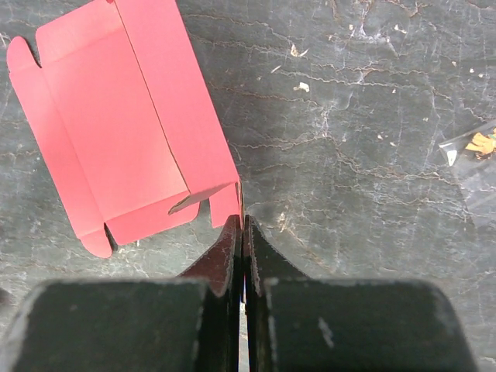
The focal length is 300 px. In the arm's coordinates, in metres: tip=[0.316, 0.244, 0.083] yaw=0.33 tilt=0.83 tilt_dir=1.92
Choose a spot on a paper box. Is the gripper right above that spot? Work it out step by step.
Paper box: pixel (116, 102)
Spot straight below the gripper: (243, 207)
Gap right in the picture ~ -0.086 m
Gap up in the picture ~ 0.073 m
Picture right, in the arm's axes = (cos(yaw), sin(yaw)) = (cos(0.33), sin(0.33)) = (0.946, 0.324)
Picture up, in the arm's axes = (-sin(yaw), cos(yaw)) = (-0.324, 0.946)
Move = gap right * picture right + gap up * picture up = -0.086 * (0.946, 0.324) + 0.073 * (-0.324, 0.946) = (-0.105, 0.041) m
Goal = tip + move = (0.316, 0.244) + (-0.105, 0.041) = (0.211, 0.285) m
Distance to move = sqrt((-0.105)**2 + 0.041**2) = 0.113 m
Lined up (within 0.02 m)? 0.113 >= 0.02, so no
